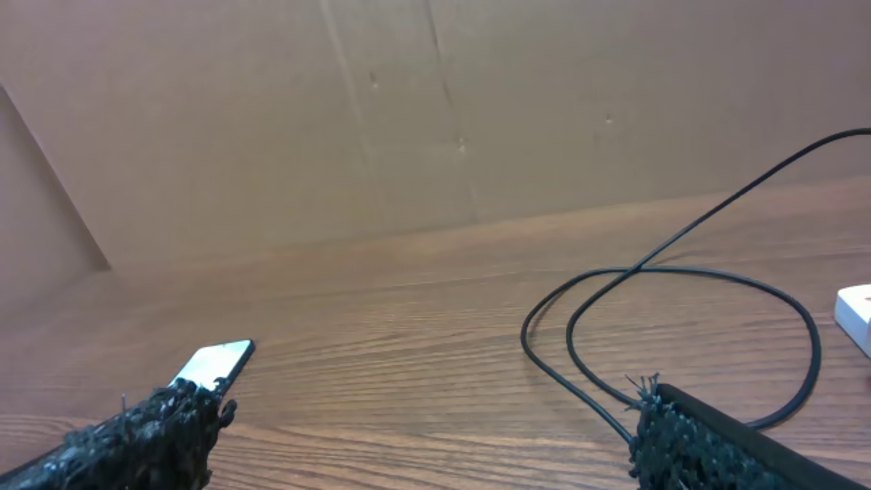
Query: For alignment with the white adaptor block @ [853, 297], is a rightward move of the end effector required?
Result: Yes.
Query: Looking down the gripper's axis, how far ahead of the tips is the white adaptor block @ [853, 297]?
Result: 18.4 cm.
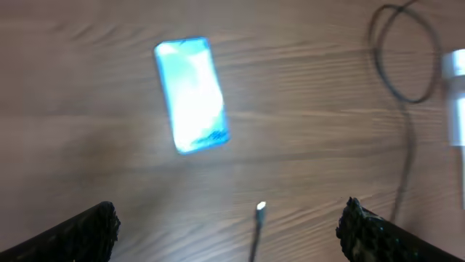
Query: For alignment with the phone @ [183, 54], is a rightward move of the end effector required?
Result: No.
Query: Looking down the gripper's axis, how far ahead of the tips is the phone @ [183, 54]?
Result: 27.7 cm.
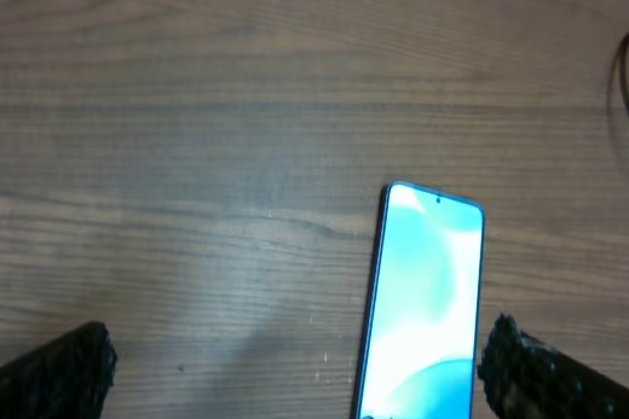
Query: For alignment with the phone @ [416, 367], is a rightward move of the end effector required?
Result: Yes.
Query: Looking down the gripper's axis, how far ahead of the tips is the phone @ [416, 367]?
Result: 9.7 cm.
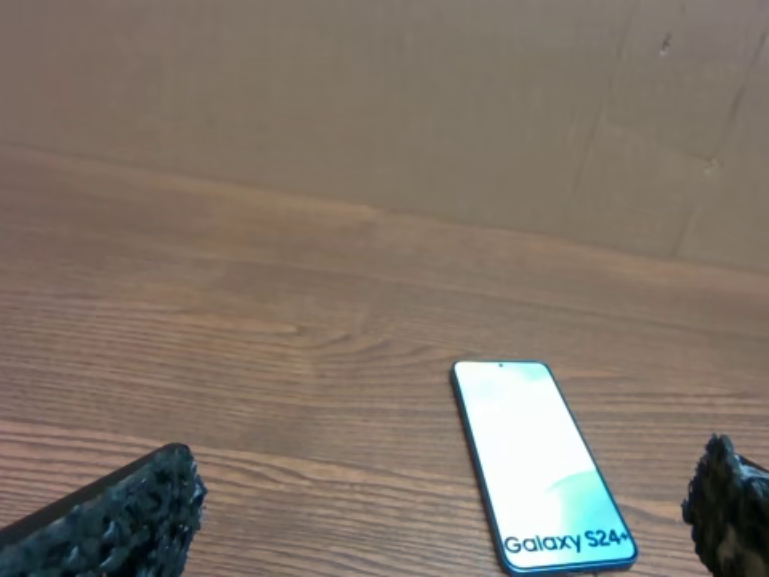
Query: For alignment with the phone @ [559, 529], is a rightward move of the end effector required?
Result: Yes.
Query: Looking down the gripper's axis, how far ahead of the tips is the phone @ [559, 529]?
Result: 12.2 cm.
